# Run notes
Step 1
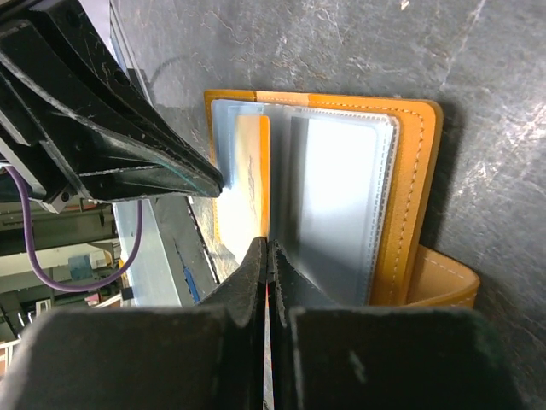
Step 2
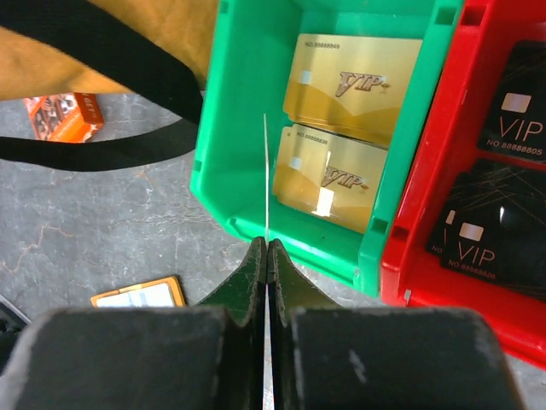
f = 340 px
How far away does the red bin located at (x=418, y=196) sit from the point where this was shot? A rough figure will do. 14cm
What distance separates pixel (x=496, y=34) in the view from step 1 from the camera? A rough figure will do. 8cm
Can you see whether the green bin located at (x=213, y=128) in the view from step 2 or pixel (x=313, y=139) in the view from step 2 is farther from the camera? pixel (x=313, y=139) in the view from step 2
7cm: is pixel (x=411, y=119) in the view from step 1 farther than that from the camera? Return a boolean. true
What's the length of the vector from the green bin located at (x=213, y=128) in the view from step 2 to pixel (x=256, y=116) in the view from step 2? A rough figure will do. 4cm
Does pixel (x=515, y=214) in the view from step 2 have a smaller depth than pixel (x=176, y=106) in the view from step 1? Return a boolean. true
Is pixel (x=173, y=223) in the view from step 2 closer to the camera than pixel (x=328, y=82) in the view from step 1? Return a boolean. false
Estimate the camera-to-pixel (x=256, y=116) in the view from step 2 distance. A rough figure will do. 22cm
